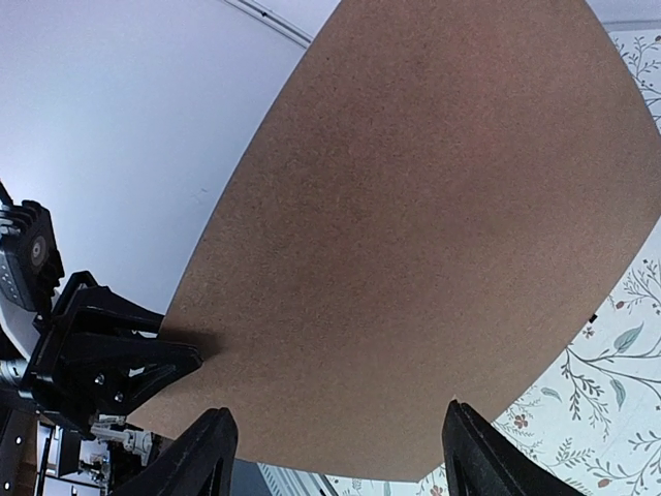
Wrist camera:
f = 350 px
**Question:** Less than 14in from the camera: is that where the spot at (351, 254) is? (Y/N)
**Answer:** Y.

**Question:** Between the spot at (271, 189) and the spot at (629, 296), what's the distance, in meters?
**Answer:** 0.299m.

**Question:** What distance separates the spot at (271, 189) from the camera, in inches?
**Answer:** 5.8in.

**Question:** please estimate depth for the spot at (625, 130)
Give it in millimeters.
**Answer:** 170mm.

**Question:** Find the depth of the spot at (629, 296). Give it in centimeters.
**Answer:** 22.5cm.

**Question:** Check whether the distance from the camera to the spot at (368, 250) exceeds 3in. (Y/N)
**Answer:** Y.

